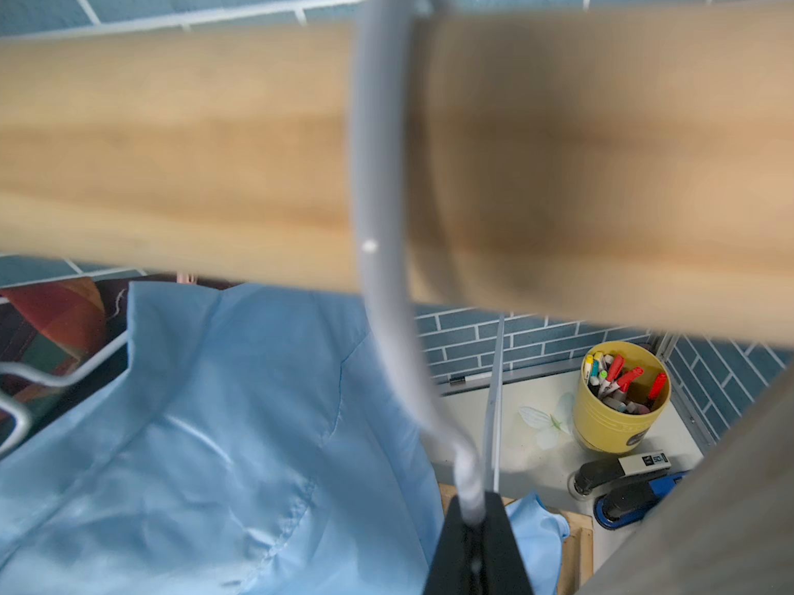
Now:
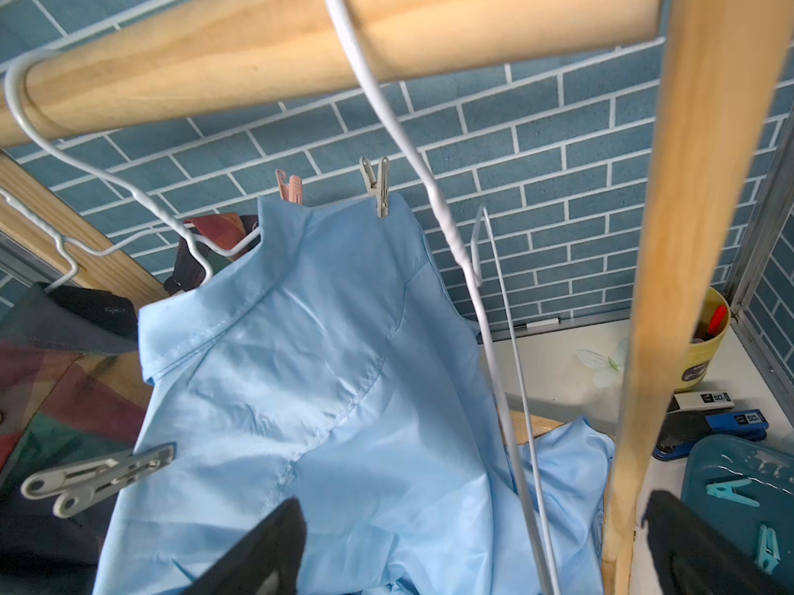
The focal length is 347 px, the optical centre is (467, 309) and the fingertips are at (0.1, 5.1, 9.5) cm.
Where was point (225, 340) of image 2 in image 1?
[48, 528]
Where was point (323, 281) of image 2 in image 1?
[231, 391]
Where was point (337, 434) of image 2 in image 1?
out of view
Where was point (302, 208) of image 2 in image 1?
[203, 293]
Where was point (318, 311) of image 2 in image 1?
[221, 436]
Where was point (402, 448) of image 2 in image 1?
[337, 592]
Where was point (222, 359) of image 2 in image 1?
[40, 560]
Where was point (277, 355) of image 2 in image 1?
[148, 520]
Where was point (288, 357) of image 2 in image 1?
[167, 519]
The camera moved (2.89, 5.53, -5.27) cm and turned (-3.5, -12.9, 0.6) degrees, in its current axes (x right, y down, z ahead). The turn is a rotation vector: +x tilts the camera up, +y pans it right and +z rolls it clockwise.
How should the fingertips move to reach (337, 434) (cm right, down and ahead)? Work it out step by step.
In image 1: out of view, so can't triangulate
Depth by eye ≈ 30.5 cm
Right of the camera ≈ -11.5 cm
Down from the camera ≈ 10.3 cm
Offset = (right, down, depth) − fingertips = (-11.5, 10.3, 30.5) − (0.1, 5.1, 9.5) = (-11.6, 5.2, 21.0) cm
Between the fingers? no
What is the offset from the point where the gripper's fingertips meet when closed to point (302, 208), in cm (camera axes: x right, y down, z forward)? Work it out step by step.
In image 1: (203, 293)
Lens distortion: small, but non-square pixels can throw off triangulation
Depth by eye ≈ 28.1 cm
Right of the camera ≈ -13.5 cm
Down from the camera ≈ -7.6 cm
Offset = (right, down, depth) − fingertips = (-13.5, -7.6, 28.1) − (0.1, 5.1, 9.5) = (-13.6, -12.7, 18.6) cm
Between the fingers? no
